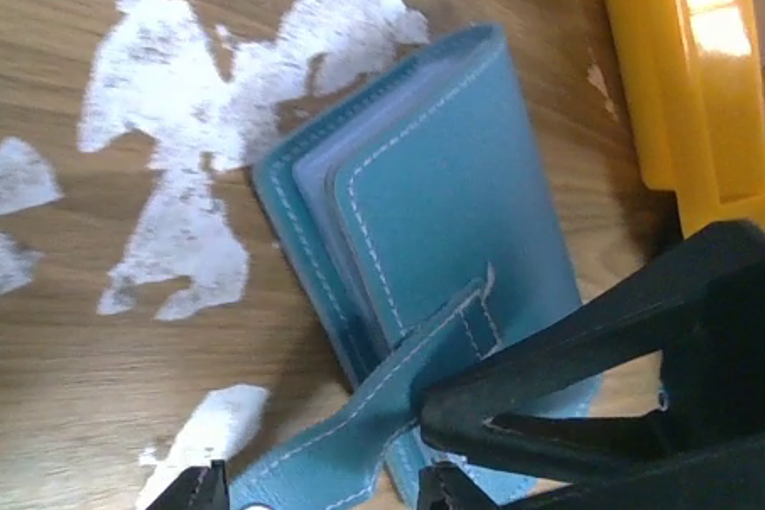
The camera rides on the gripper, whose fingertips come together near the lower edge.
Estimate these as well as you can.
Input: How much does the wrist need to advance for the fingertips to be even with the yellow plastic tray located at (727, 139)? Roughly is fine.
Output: 13 centimetres.
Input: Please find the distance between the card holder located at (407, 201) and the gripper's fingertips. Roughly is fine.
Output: 6 centimetres.
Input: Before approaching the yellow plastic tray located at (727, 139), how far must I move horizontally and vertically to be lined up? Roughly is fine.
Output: Right: 12 centimetres / up: 2 centimetres.
